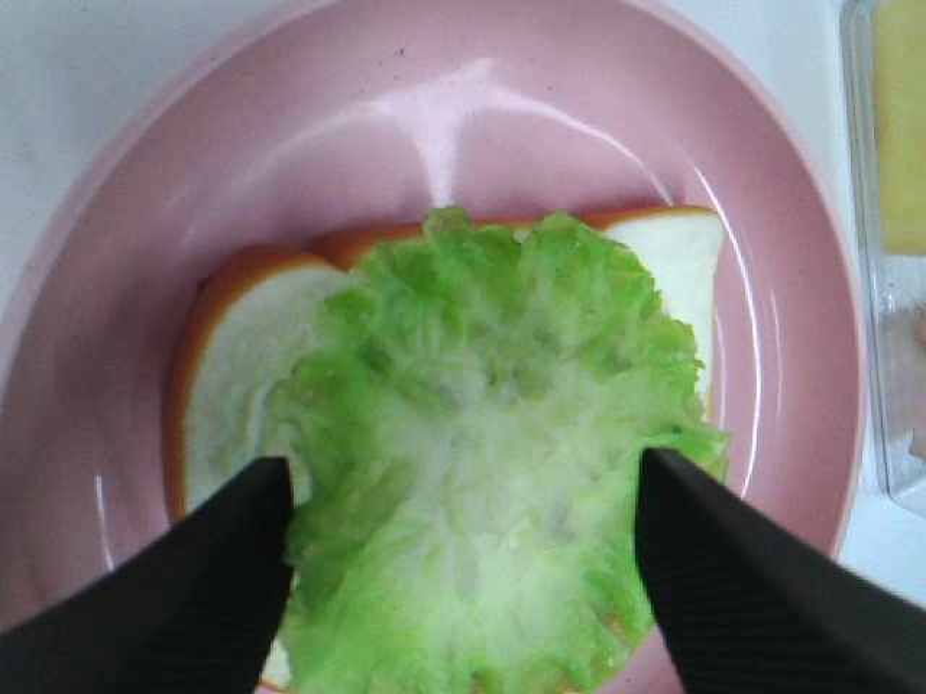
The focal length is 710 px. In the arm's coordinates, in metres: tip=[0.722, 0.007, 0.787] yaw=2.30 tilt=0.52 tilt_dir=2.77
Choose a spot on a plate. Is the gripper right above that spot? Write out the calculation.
Plate: at (336, 114)
Where the gripper would land: (408, 463)
Gap right in the picture ~ -0.007 m
Gap up in the picture ~ 0.068 m
Picture right, in the arm's axes = (cos(yaw), sin(yaw)) = (cos(2.30), sin(2.30)) = (-0.666, 0.746)
Picture up, in the arm's axes = (-sin(yaw), cos(yaw)) = (-0.746, -0.666)
Move = gap right * picture right + gap up * picture up = -0.007 * (-0.666, 0.746) + 0.068 * (-0.746, -0.666) = (-0.046, -0.051) m
Target = tip + move = (0.722, 0.007) + (-0.046, -0.051) = (0.676, -0.044) m
Distance to move = sqrt((-0.046)**2 + (-0.051)**2) = 0.069 m
Lined up (within 0.02 m)? 0.069 >= 0.02, so no
